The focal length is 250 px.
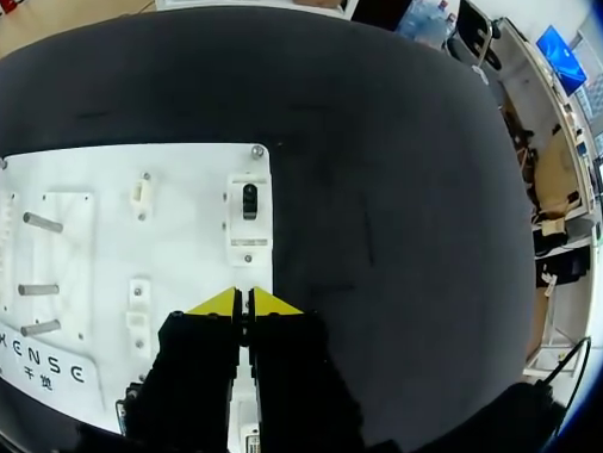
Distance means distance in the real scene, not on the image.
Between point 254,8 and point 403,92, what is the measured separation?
0.218 m

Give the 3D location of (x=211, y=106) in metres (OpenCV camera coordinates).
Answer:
(-0.076, -0.104, 0.192)

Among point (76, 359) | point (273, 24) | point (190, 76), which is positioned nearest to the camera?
point (76, 359)

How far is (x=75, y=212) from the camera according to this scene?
0.135 m

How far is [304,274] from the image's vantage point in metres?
0.186

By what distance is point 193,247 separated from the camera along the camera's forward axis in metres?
0.162

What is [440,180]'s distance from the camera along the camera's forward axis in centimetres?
24.1

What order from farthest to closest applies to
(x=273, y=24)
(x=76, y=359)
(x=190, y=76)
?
1. (x=273, y=24)
2. (x=190, y=76)
3. (x=76, y=359)

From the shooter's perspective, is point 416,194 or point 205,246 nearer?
point 205,246

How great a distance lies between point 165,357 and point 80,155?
196 mm

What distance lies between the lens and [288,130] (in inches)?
8.07

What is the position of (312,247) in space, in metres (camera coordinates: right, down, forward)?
(0.009, 0.016, 0.191)

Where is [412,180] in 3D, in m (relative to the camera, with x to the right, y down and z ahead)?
(0.112, -0.042, 0.230)

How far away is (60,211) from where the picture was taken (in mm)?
130

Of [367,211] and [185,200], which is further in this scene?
[367,211]

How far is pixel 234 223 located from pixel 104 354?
147mm

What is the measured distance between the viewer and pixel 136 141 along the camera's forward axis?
16.9 centimetres

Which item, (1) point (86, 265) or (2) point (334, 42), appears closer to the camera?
(1) point (86, 265)

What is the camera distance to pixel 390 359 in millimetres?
193

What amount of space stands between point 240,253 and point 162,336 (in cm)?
9.9

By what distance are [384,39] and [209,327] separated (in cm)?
39.1

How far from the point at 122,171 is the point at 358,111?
0.729ft

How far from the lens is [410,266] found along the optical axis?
0.695ft
